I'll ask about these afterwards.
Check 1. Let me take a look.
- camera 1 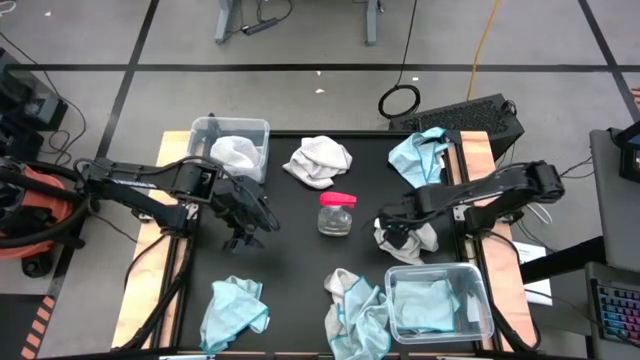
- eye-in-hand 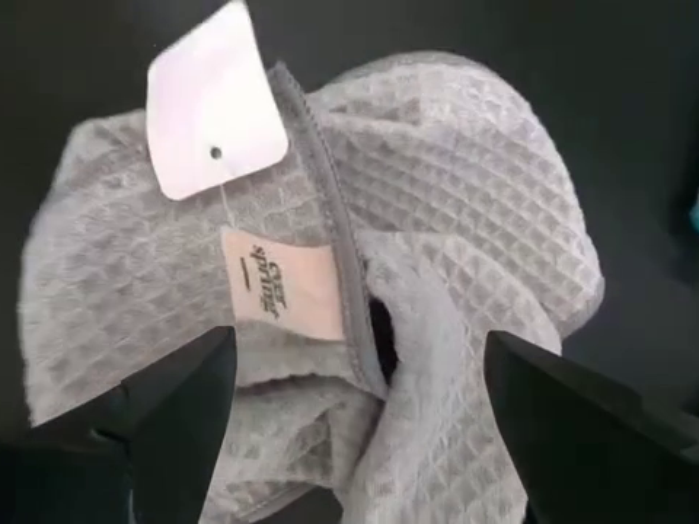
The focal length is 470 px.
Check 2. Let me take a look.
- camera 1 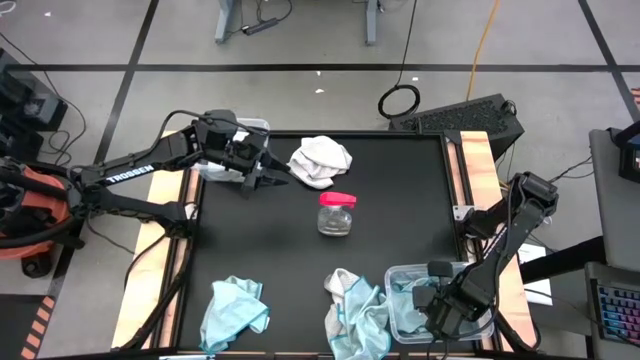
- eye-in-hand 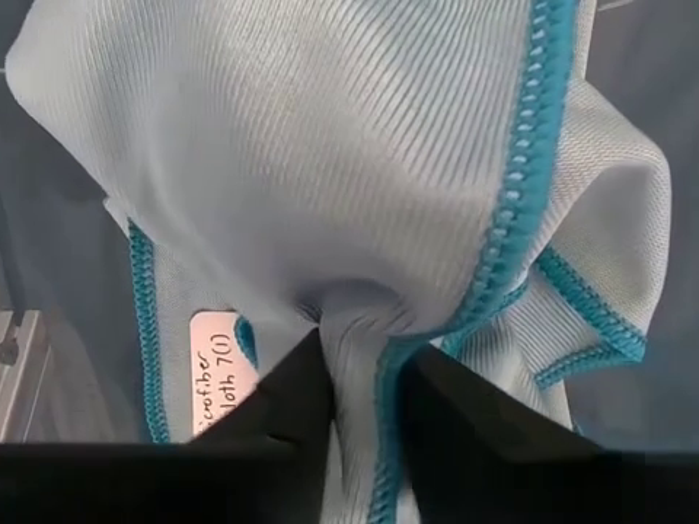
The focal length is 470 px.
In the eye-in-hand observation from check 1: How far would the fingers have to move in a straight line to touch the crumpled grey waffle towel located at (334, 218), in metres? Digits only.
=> 0.032
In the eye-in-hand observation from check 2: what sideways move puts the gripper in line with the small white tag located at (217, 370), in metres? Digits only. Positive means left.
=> 0.042
